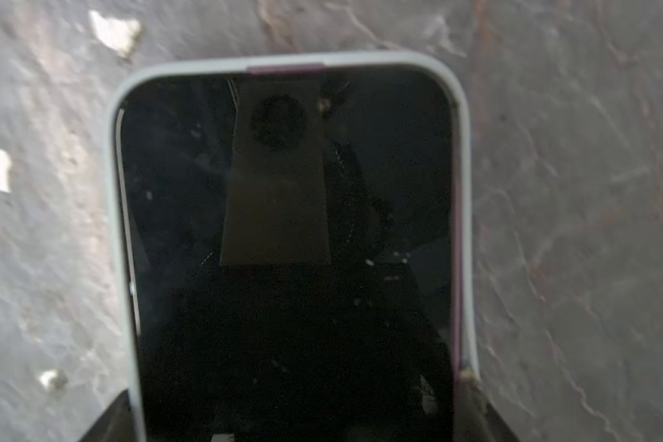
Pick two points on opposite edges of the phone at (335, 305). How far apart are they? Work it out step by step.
Physical span ≈ 8.1 cm
Opposite edges: (121, 312), (472, 301)
Span in pixels = √((472 − 121)² + (312 − 301)²) = 351 px
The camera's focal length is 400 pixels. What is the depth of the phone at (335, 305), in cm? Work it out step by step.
Distance from the camera = focal length × physical span ÷ span in pixels = 400 × 8.1 ÷ 351 = 9.2 cm
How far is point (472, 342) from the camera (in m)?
0.099
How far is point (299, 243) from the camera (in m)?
0.089
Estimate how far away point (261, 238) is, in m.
0.088
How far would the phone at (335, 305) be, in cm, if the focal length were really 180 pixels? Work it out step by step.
Distance from the camera = focal length × physical span ÷ span in pixels = 180 × 8.1 ÷ 351 = 4.2 cm
